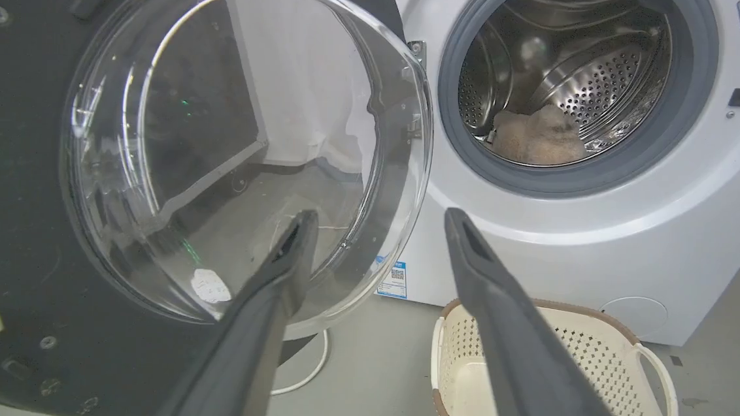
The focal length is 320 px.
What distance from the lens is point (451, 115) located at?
1.553 feet

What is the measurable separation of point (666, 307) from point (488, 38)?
0.64 metres

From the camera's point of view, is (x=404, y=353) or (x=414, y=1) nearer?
(x=414, y=1)

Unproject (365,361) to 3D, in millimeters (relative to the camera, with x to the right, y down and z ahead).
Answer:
(-10, 303, 636)

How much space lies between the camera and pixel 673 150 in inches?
15.84

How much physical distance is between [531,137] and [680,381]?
522mm

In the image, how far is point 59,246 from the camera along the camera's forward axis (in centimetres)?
18.0

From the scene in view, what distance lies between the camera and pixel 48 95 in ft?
0.52

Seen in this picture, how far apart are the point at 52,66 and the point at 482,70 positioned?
788 millimetres

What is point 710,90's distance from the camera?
0.35 metres

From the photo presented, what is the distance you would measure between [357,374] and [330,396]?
61 mm

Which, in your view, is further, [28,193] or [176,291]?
[176,291]

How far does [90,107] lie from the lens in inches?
6.89

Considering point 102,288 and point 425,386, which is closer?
point 102,288

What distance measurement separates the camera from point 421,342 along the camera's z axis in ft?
2.15

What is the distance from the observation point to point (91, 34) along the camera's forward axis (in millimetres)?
165

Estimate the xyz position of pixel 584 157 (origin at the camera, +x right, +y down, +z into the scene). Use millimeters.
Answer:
(403, -95, 572)

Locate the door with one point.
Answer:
(184, 155)
